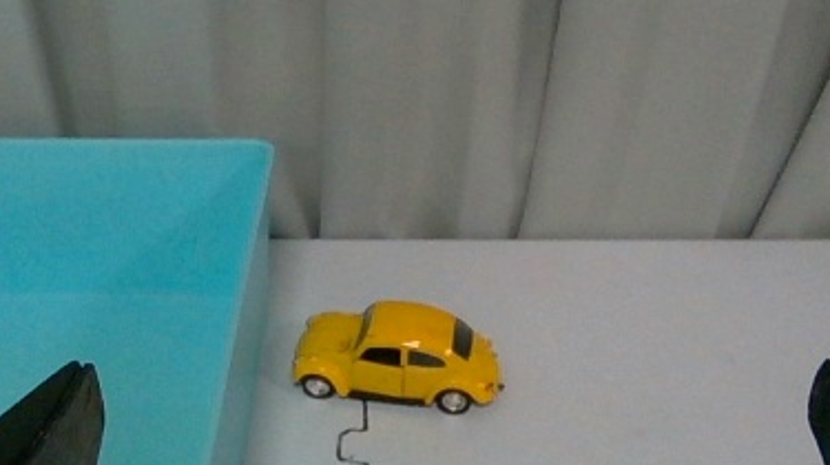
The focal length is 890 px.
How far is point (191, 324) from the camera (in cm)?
49.4
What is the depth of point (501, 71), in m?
0.504
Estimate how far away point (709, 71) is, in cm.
49.5
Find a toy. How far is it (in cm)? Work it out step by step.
Location: (401, 353)
Opposite edges: (300, 342), (498, 365)
Size in pixels = √((498 - 300)² + (365 - 342)²) = 199 px
Actual size ≈ 10.1 cm
Depth = focal length · actual size / size in pixels = 890 · 10.1 / 199 = 45.2 cm
